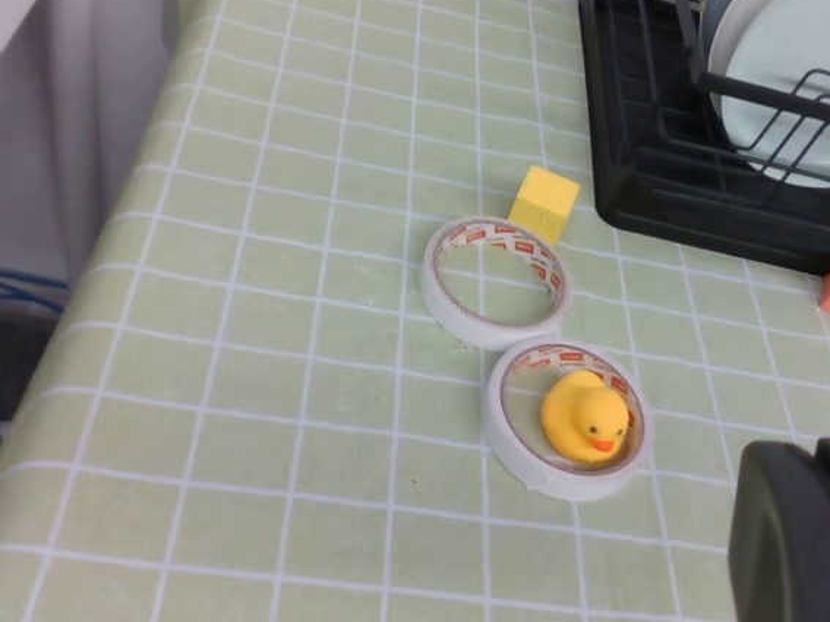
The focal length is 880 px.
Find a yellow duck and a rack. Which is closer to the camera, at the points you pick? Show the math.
Yellow duck: at (583, 416), depth ≈ 46.3 cm
Rack: at (675, 182), depth ≈ 60.9 cm
Comparison: 46.3 < 60.9
Answer: yellow duck
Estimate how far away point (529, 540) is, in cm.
44.3
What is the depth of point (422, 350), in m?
0.504
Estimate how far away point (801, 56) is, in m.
0.653
